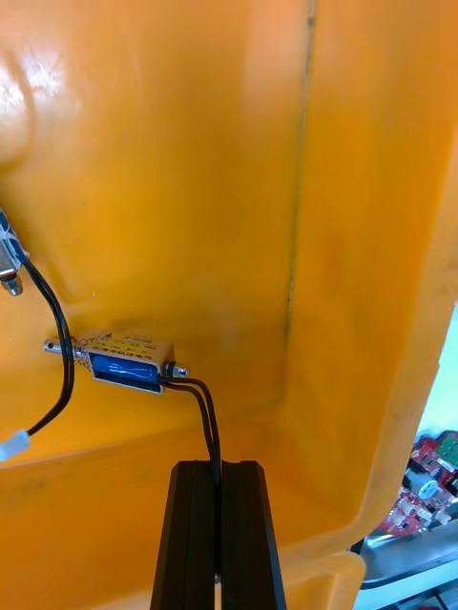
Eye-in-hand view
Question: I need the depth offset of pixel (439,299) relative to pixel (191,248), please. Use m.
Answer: -0.044 m

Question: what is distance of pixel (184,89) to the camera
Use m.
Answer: 0.124 m

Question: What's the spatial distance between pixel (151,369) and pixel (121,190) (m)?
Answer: 0.065 m

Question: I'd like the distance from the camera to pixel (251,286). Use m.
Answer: 0.165 m

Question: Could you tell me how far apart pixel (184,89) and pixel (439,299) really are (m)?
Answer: 0.104 m

